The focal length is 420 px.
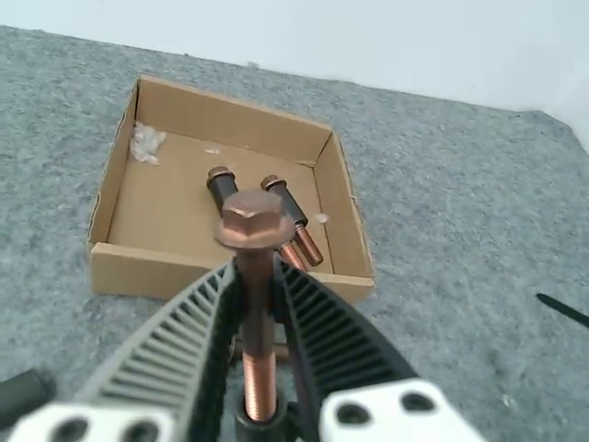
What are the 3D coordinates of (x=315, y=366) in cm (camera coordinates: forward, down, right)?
(8.5, 3.0, 0.5)

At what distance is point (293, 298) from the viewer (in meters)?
0.106

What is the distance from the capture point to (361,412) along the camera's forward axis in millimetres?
72

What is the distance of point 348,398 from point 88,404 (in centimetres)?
4.5

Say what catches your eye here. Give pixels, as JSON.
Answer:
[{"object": "copper bolt", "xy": [257, 341]}]

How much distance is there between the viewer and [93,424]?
68 millimetres

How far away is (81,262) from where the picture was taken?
0.883 ft

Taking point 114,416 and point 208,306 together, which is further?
point 208,306

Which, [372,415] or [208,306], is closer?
[372,415]

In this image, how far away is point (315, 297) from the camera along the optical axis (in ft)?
0.341

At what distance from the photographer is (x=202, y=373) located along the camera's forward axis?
0.274 feet

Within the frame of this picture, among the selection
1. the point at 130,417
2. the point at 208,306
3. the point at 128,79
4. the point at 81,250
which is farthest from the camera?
the point at 128,79

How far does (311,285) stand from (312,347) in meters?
0.022

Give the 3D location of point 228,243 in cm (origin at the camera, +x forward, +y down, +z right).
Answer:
(10.5, 0.6, -1.5)

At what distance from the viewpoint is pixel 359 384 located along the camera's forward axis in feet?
0.260

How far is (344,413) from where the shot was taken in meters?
0.072

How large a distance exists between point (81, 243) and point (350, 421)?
254mm

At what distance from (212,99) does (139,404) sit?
29.4 cm
